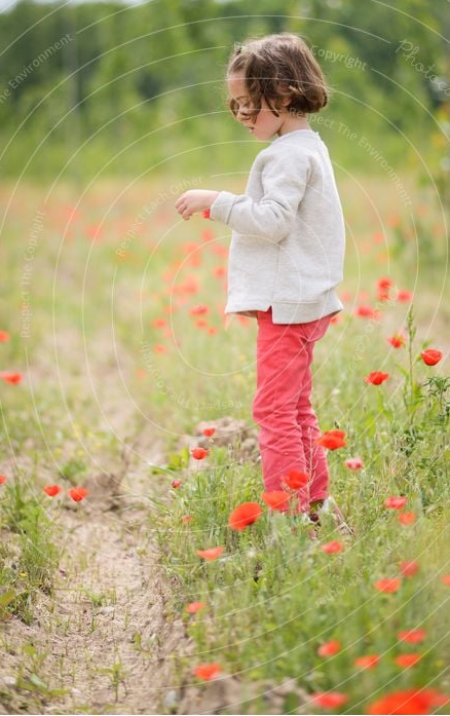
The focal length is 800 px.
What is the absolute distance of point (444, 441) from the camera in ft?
9.37

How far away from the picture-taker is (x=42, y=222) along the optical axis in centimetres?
768

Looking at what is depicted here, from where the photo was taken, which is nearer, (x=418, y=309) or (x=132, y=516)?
(x=132, y=516)

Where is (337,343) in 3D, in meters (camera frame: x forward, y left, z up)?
(3.90, -0.55, 0.07)

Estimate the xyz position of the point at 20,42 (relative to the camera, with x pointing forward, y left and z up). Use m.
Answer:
(13.03, 3.39, 5.22)

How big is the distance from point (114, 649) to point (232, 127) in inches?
349

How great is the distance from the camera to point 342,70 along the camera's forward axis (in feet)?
29.9

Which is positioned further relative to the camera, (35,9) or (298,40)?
(35,9)

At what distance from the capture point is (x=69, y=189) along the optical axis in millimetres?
9139

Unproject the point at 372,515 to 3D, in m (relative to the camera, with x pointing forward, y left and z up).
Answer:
(2.60, -0.48, -0.51)

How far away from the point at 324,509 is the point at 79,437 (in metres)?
1.66

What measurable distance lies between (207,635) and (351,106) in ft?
30.2

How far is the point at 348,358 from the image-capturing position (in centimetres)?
380

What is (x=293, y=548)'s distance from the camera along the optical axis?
2332 millimetres

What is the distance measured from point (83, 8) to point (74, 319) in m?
8.27

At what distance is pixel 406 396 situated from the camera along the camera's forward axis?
9.70 ft

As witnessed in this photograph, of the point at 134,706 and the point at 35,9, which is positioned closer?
the point at 134,706

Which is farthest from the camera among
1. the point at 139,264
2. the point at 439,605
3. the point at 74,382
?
the point at 139,264

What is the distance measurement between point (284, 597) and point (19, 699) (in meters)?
0.81

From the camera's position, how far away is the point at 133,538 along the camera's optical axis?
3136 millimetres

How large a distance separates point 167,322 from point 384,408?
2230 millimetres

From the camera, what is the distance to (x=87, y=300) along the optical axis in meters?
5.96

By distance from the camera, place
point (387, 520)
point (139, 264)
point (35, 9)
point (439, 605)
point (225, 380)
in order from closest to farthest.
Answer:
point (439, 605) → point (387, 520) → point (225, 380) → point (139, 264) → point (35, 9)
